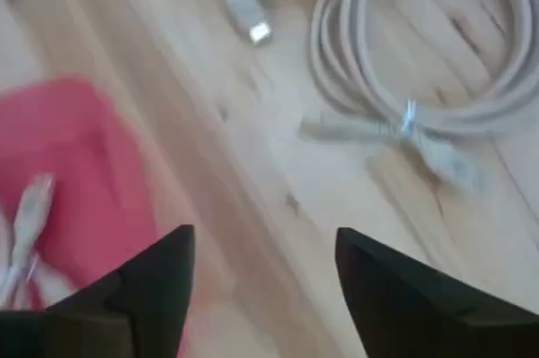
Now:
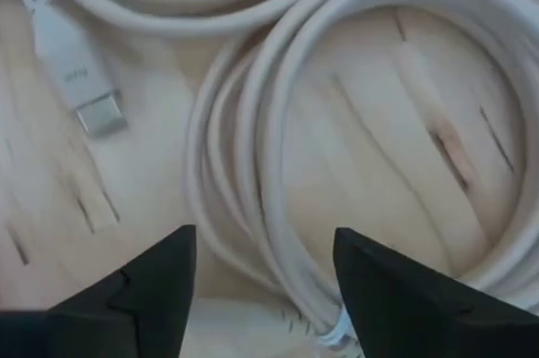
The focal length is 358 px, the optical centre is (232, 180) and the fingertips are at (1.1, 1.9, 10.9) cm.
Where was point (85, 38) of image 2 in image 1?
out of view
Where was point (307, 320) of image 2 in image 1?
[388, 121]
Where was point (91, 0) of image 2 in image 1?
out of view
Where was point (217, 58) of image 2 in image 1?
out of view
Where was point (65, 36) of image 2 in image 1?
out of view
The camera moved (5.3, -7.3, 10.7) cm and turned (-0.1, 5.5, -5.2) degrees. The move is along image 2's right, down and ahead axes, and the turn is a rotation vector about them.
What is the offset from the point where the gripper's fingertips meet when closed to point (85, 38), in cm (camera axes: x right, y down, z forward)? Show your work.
Match in image 1: out of view, so can't triangulate
Depth ≈ 12.6 cm
Right of the camera = (x − centre x) × depth / focal length = (85 − 232) × 12.6 / 358 = -5.2 cm
Down from the camera = (y − centre y) × depth / focal length = (38 − 180) × 12.6 / 358 = -5.0 cm
Offset = (right, down, depth) − fingertips = (-5.2, -5.0, 12.6) − (1.1, 1.9, 10.9) = (-6.3, -6.9, 1.7) cm
Between the fingers? no
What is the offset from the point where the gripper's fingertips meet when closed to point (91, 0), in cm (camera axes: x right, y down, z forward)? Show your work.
Match in image 1: out of view, so can't triangulate
Depth ≈ 12.3 cm
Right of the camera = (x − centre x) × depth / focal length = (91 − 232) × 12.3 / 358 = -4.8 cm
Down from the camera = (y − centre y) × depth / focal length = (0 − 180) × 12.3 / 358 = -6.2 cm
Offset = (right, down, depth) − fingertips = (-4.8, -6.2, 12.3) − (1.1, 1.9, 10.9) = (-5.9, -8.1, 1.4) cm
Between the fingers? no
